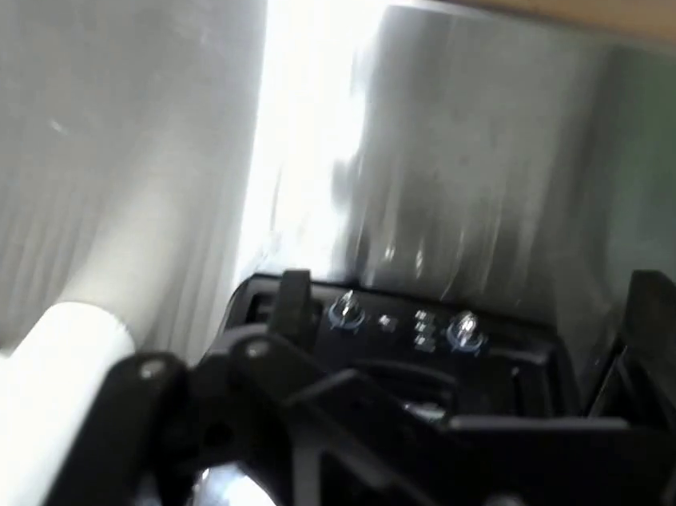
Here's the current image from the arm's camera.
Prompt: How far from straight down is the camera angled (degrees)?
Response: 37 deg

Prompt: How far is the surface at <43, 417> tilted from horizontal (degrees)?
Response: 81 deg

